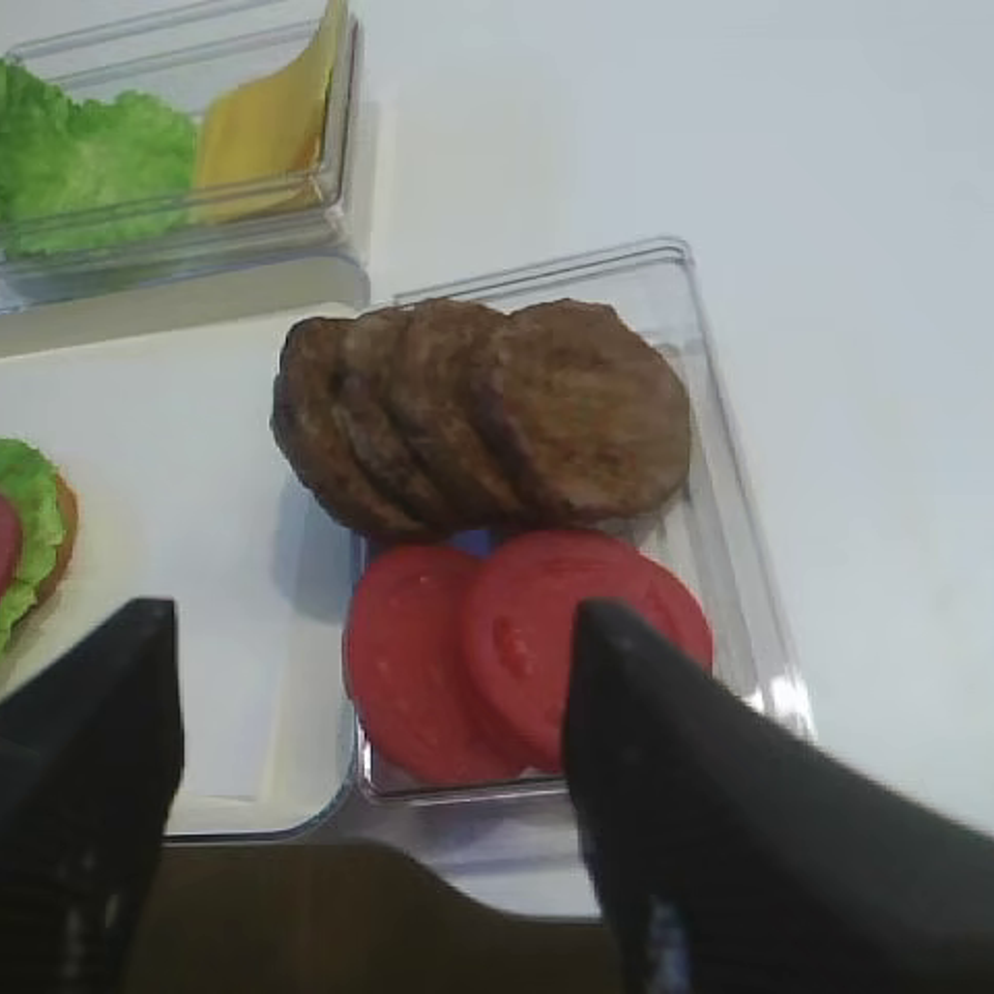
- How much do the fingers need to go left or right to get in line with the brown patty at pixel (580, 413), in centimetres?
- 7.5 centimetres to the right, more or less.
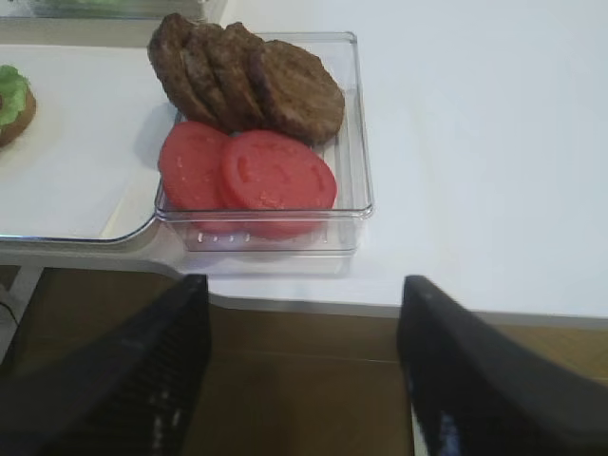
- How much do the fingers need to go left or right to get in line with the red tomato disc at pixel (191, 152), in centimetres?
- 7.4 centimetres to the left, more or less.
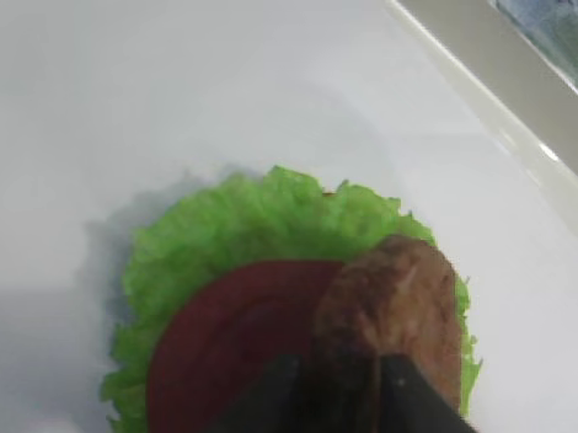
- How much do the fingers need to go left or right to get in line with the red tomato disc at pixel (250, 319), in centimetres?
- 2.6 centimetres to the left, more or less.
